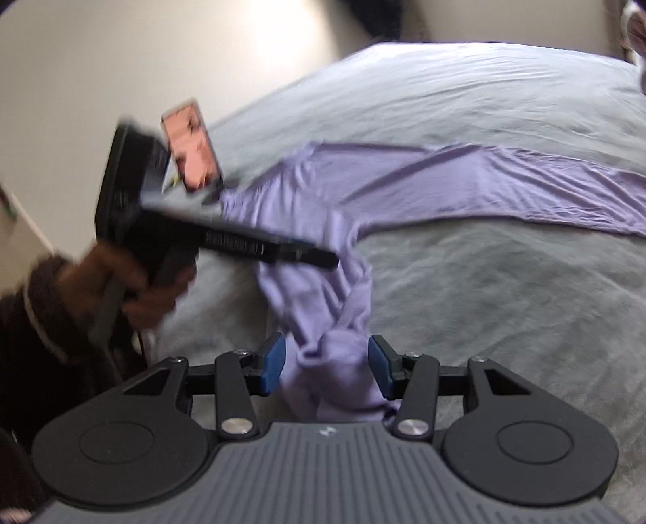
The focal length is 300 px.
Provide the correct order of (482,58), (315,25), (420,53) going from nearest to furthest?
1. (482,58)
2. (420,53)
3. (315,25)

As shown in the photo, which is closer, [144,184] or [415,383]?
[415,383]

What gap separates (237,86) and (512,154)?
1.912 m

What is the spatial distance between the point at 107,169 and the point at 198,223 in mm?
83

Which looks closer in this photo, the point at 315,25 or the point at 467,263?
the point at 467,263

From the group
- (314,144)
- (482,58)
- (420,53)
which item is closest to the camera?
(314,144)

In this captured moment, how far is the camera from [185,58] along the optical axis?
4.510ft

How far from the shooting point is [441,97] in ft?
1.718

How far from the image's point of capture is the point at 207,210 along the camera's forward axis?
49.7 centimetres

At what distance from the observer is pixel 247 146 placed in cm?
68.4

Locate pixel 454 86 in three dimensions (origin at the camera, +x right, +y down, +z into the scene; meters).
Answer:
(0.301, -0.427, 0.562)

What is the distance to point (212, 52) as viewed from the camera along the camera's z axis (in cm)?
146.0

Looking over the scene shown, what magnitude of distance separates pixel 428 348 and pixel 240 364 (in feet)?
0.463

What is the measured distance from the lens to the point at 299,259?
0.213 metres

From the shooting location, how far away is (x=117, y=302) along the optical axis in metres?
0.197

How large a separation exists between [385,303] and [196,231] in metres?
0.148

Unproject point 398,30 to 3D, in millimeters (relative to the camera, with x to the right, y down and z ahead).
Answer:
(593, -1939, 1819)

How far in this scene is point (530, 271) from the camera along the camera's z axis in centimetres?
19.3

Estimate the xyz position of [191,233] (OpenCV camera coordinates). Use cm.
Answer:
(-8.4, -2.2, 17.4)

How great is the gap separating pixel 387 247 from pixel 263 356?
199mm

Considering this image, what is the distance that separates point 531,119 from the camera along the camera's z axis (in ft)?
1.160

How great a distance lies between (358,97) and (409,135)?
0.353 metres

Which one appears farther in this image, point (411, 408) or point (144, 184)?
point (144, 184)
